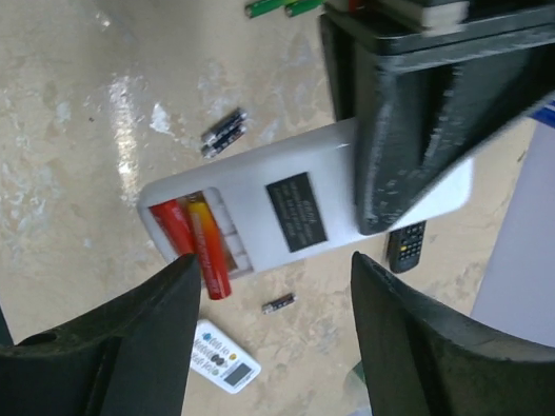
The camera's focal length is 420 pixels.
> Need depth of the spot at x=88, y=300 from the camera.
The spot at x=88, y=300 is at a depth of 0.363 metres.
> Need depth of the red battery at x=174, y=230 from the camera.
The red battery at x=174, y=230 is at a depth of 0.162 metres.
> Need depth of the orange battery at x=206, y=251 from the camera.
The orange battery at x=206, y=251 is at a depth of 0.166 metres.
> Need depth of the spot at x=125, y=106 from the camera.
The spot at x=125, y=106 is at a depth of 0.308 metres.
> Need depth of the spot at x=87, y=238 from the camera.
The spot at x=87, y=238 is at a depth of 0.338 metres.
> Need depth of the spot at x=3, y=154 from the camera.
The spot at x=3, y=154 is at a depth of 0.281 metres.
> How far is the spot at x=13, y=223 from where the picture was taken?
Looking through the camera, the spot at x=13, y=223 is about 0.303 metres away.
